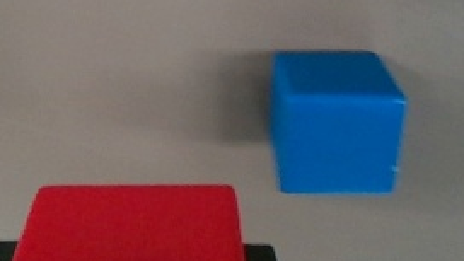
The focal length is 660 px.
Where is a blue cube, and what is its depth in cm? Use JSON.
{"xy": [338, 104], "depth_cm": 27.4}
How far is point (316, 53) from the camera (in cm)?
31.5
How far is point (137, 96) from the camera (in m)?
0.33
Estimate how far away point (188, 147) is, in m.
0.34
